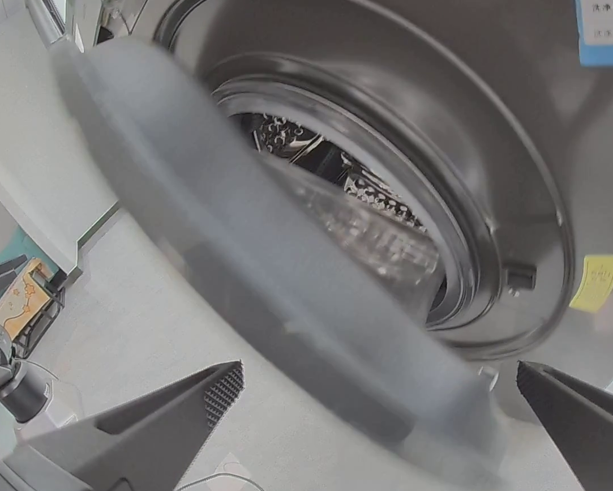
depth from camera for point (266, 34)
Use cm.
About 13.1 centimeters.
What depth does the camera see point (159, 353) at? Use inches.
About 43.5 inches.
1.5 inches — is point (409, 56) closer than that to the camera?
No.
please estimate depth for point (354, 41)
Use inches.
About 4.2 inches.
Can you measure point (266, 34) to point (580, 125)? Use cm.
About 15.0 centimeters.
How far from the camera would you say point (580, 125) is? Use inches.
About 2.7 inches.
